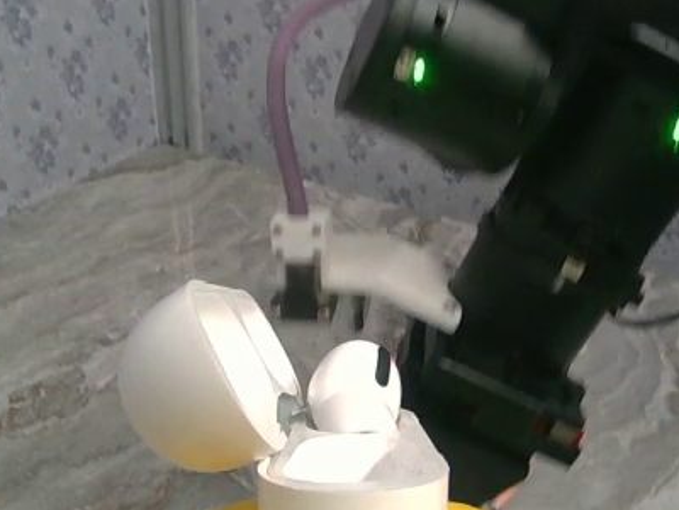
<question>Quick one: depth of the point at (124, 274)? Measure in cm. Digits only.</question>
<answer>56.0</answer>
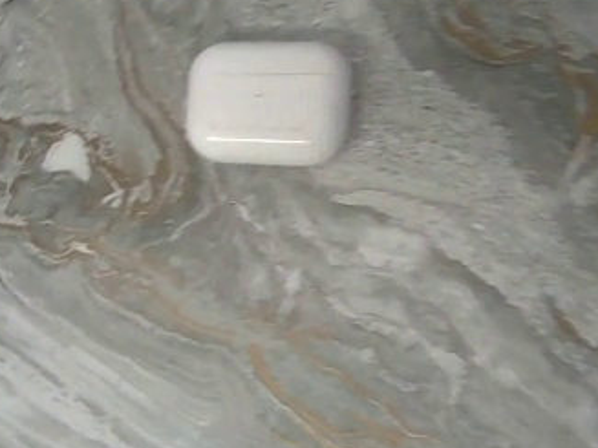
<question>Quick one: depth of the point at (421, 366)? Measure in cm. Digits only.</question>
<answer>24.6</answer>
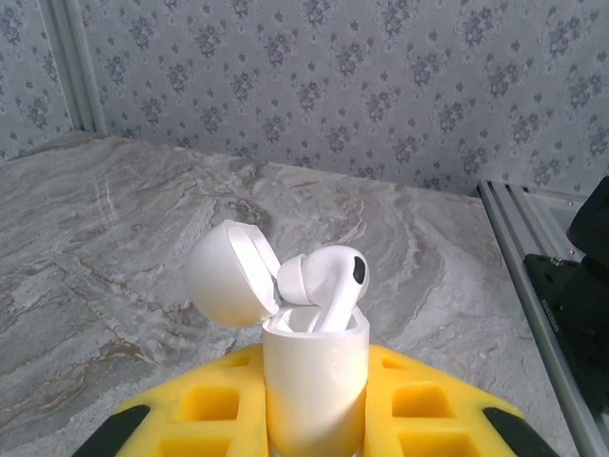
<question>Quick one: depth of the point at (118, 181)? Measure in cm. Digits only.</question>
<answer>52.1</answer>
